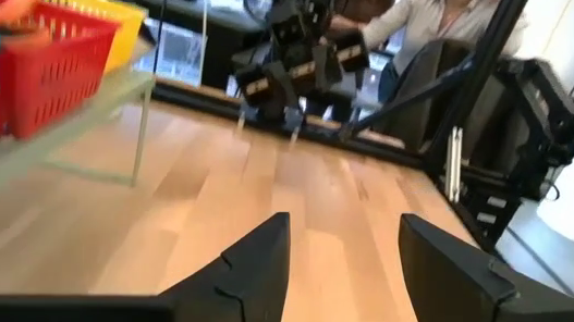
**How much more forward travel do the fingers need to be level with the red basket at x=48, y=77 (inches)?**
4.0

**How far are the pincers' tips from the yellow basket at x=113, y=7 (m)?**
0.360

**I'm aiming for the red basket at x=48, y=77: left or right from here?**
left

